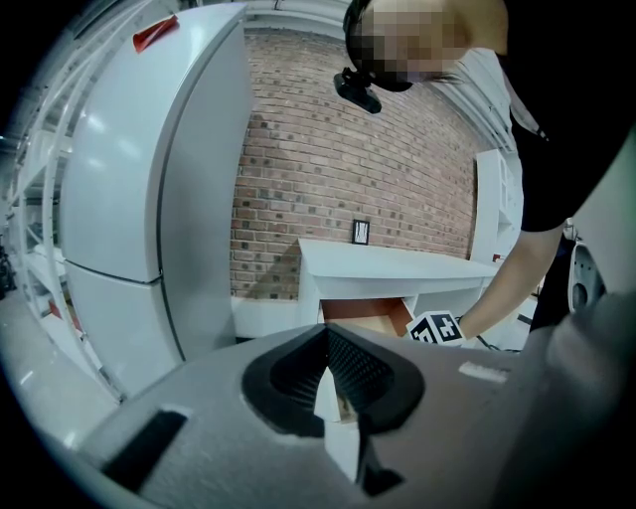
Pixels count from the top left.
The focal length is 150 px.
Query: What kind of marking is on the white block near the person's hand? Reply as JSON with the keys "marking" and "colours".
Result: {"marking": "square code-like pattern", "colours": ["black", "white"]}
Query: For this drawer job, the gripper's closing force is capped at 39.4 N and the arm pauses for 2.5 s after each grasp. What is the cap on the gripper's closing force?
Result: The gripper's closing force is capped at 39.4 N.
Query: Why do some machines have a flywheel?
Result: A flywheel stores spinning energy, which helps keep the machine's speed steady.
Query: What distance is pixel (219, 286) from the camera at? Roughly is fine.
Result: 59 centimetres
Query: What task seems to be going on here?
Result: A person seems to be using a hand-held gripper at an open drawer in a white cabinet.
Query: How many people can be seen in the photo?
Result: One person
